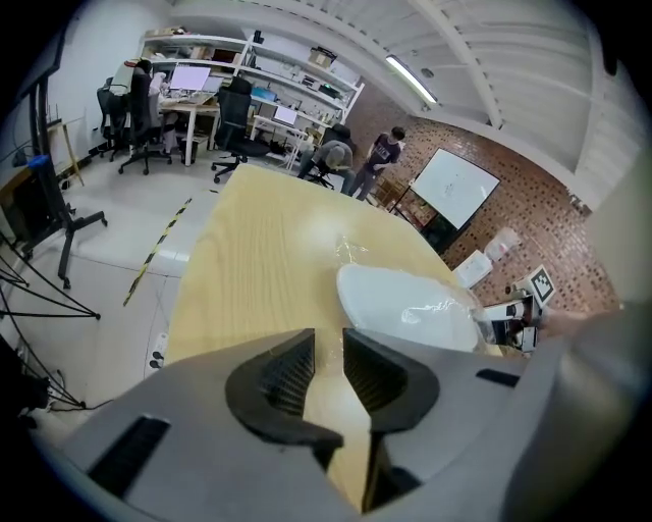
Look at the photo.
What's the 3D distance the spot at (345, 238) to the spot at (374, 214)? about 21 cm
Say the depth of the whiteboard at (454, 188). about 170 cm
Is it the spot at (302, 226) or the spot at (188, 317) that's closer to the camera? the spot at (188, 317)
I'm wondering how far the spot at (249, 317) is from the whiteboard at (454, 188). about 264 cm
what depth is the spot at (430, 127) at about 238 cm
